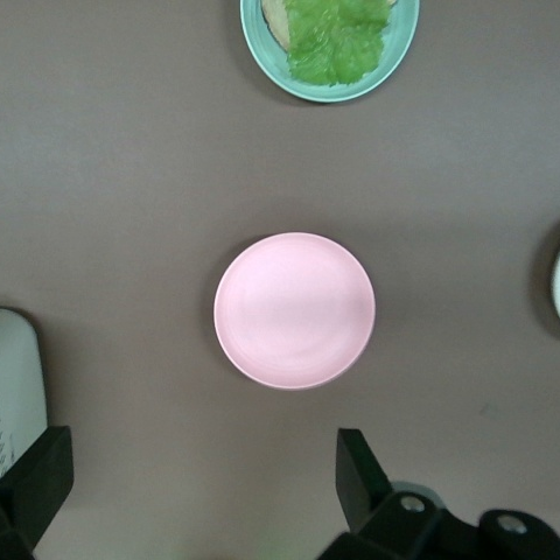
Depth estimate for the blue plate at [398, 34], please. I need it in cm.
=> 51.1 centimeters
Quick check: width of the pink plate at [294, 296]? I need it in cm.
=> 20.1 centimeters
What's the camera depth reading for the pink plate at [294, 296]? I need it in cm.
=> 57.6 centimeters
